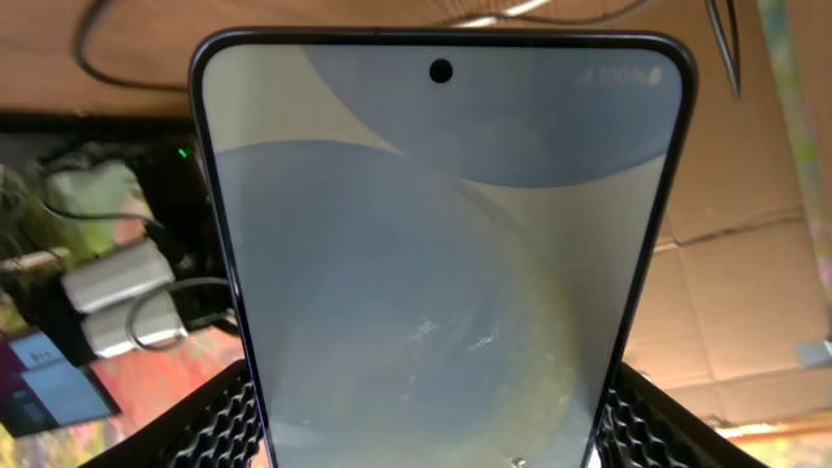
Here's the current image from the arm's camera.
measured fingertip distance to the phone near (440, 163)	5 cm
